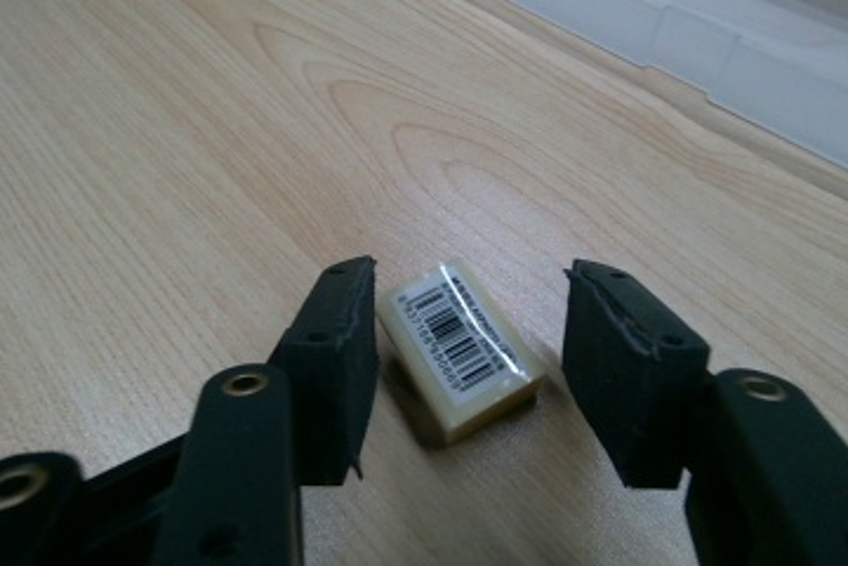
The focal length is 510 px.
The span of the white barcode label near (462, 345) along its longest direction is 1.1 in.
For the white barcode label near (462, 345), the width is 0.6 in.
